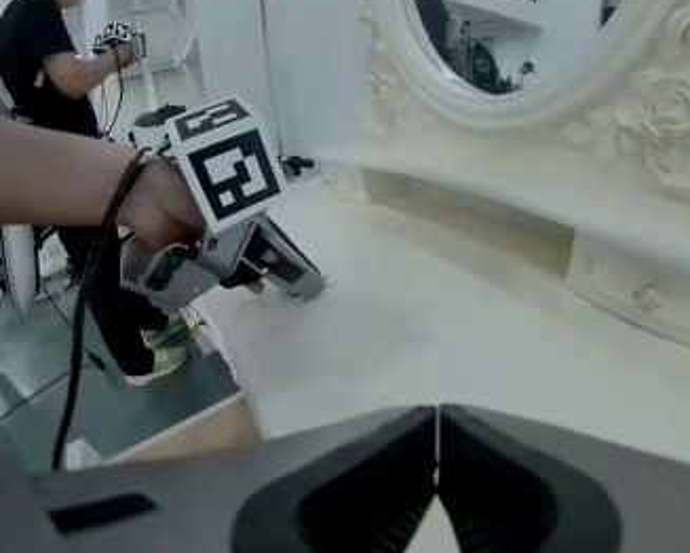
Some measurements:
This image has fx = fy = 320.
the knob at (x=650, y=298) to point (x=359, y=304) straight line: 0.28 meters
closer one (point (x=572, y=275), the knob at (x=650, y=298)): the knob at (x=650, y=298)
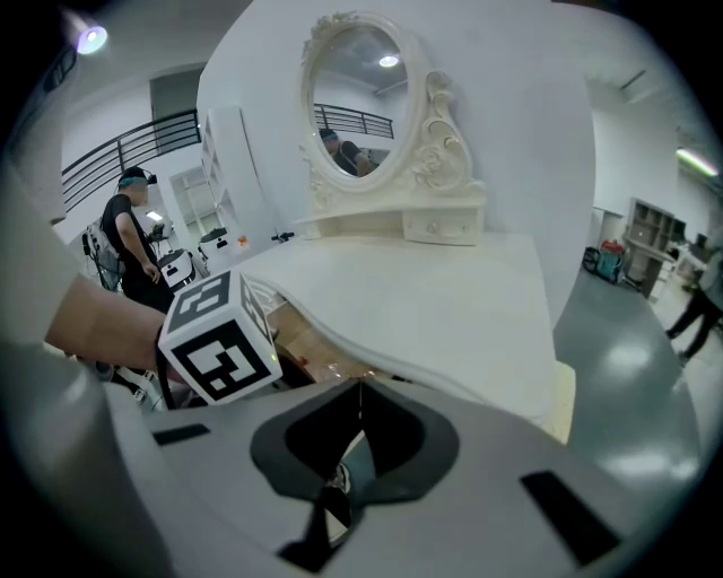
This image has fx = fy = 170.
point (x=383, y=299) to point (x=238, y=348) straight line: 0.18 meters
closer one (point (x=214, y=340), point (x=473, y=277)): point (x=214, y=340)
